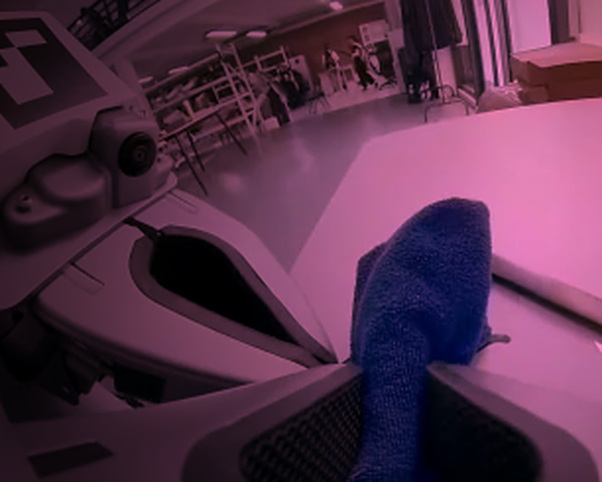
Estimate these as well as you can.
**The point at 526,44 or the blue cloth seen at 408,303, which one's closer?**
The blue cloth seen at 408,303.

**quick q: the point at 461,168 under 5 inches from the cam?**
No.

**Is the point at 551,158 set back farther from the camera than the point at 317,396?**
Yes.

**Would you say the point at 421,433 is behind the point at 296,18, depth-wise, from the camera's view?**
No.

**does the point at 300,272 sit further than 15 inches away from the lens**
No.

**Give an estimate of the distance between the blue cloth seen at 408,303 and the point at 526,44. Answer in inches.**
81.9 inches.

